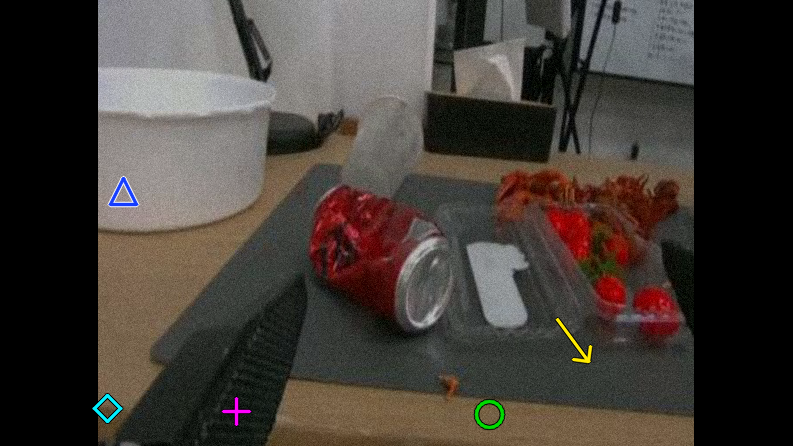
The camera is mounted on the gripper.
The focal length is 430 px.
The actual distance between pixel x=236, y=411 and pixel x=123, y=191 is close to 39.4 centimeters.
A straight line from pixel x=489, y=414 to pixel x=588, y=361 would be 9.3 centimeters long.
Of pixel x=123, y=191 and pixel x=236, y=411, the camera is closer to pixel x=236, y=411.
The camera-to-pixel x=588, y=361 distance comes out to 29.4 centimeters.
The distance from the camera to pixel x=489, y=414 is 25.2 centimeters.
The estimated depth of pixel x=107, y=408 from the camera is 25.5 centimeters.
